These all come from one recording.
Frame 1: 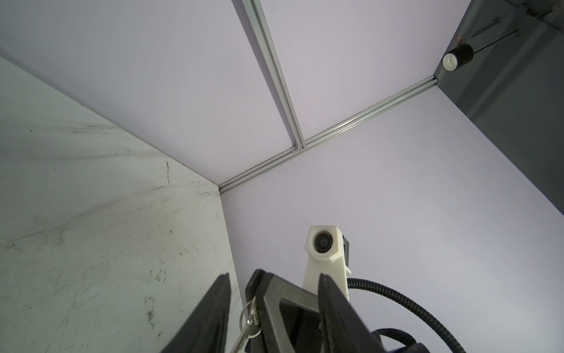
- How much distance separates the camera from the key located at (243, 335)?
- 4.2 in
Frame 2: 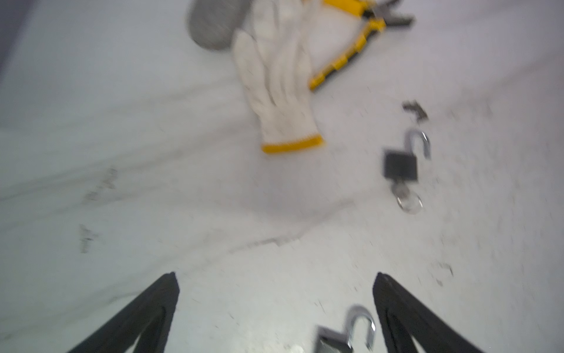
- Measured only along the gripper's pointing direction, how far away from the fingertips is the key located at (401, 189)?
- 4.9 in
